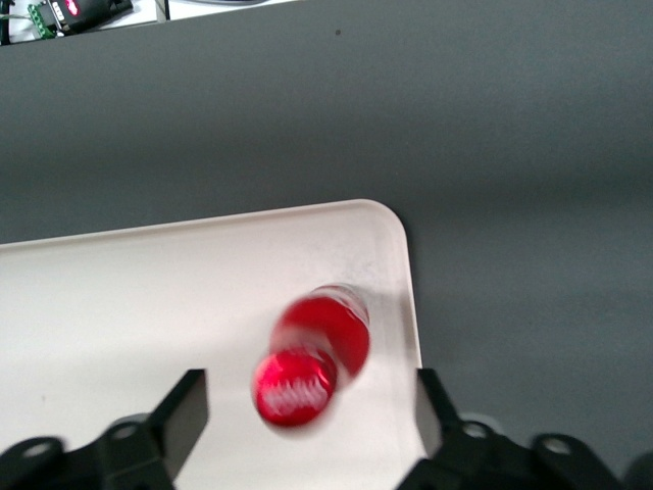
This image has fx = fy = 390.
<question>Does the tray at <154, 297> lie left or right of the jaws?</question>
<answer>left</answer>
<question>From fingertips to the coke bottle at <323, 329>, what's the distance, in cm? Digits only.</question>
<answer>3.5</answer>
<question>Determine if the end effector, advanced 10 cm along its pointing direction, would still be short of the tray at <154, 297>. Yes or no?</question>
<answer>Yes</answer>
